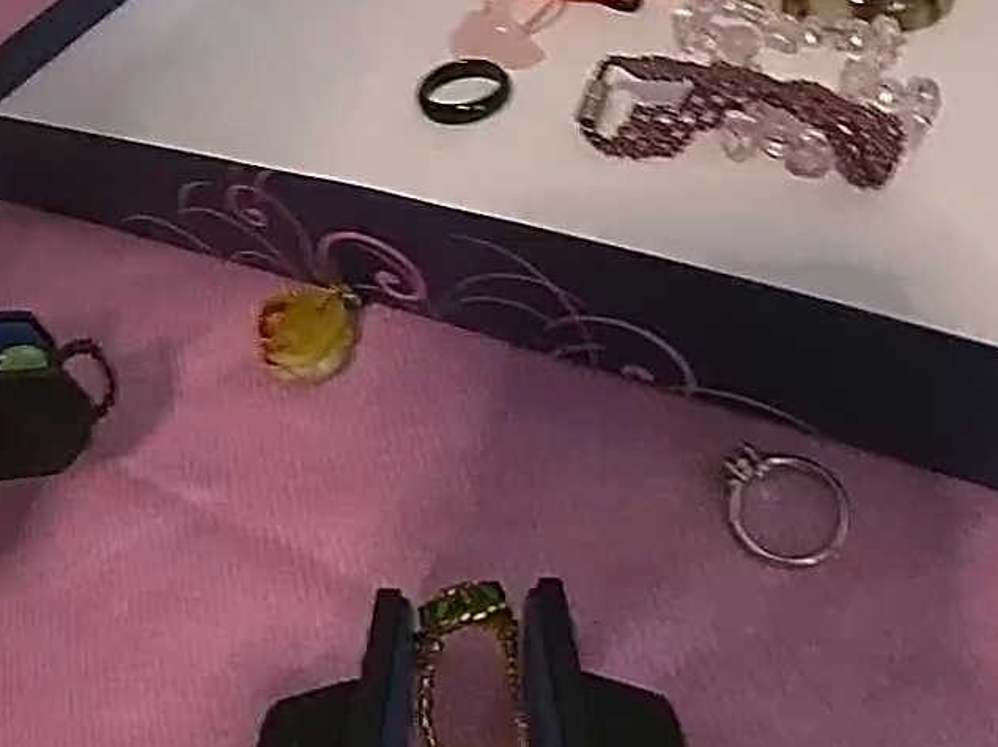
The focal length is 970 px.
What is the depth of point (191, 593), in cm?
15.1
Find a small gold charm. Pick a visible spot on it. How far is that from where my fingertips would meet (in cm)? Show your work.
Where the fingertips would meet: at (468, 647), depth ≈ 12.9 cm
Small gold charm: at (310, 324), depth ≈ 17.4 cm
Ahead = object depth - fingertip depth = 17.4 - 12.9 = 4.5 cm
Right of the fingertips ≈ -2.8 cm
Down from the fingertips ≈ -4.7 cm
Distance = √(ahead² + right² + down²) = √(4.5² + (-2.8)² + (-4.7)²) = 7.1 cm
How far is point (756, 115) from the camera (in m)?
0.19
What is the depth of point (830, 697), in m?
0.12
